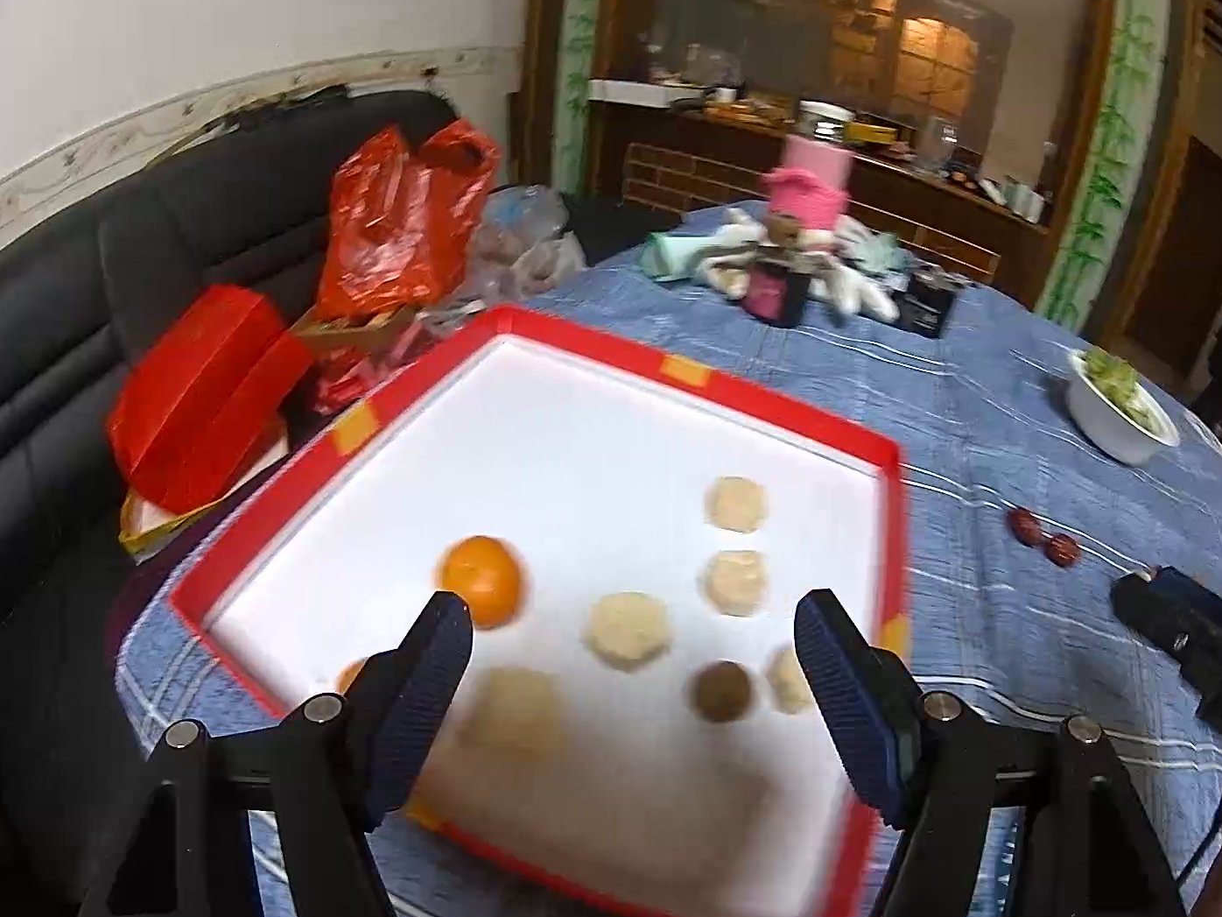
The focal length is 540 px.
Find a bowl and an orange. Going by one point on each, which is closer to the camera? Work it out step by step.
Bowl: at (1093, 414), depth ≈ 35.8 cm
Orange: at (481, 568), depth ≈ 17.9 cm
Compare the depths: 17.9 < 35.8
Closer to the camera: orange
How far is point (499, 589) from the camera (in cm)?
17.9
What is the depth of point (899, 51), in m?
0.963
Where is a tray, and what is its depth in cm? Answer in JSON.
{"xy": [568, 442], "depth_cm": 27.8}
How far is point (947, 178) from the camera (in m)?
1.009
